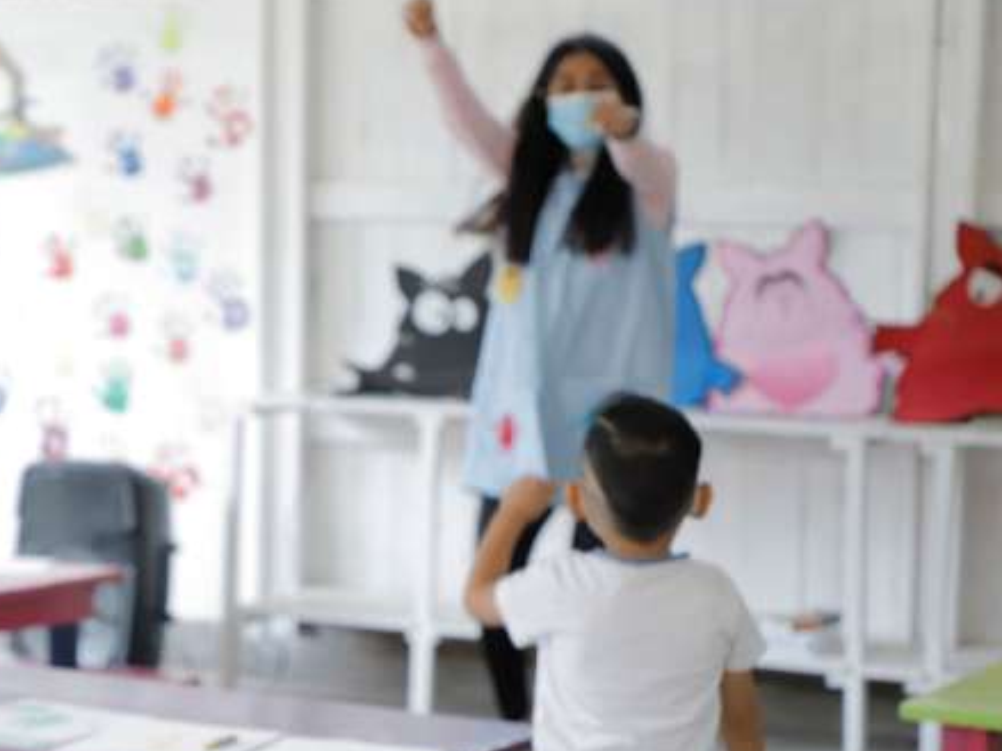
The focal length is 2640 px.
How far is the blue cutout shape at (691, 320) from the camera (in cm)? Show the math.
Edges: (702, 241), (702, 406)
Physical span ≈ 36.5 cm
Span in pixels = 406 − 241 = 165 px
Depth = focal length × physical span ÷ span in pixels = 2640 × 36.5 ÷ 165 = 584.0 cm
